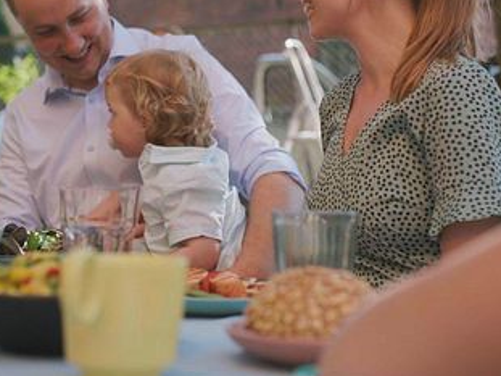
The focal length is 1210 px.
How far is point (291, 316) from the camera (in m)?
1.387
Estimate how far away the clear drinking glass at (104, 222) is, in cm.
166.3
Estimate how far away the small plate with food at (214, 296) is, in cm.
186.1
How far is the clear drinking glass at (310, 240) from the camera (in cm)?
151.2
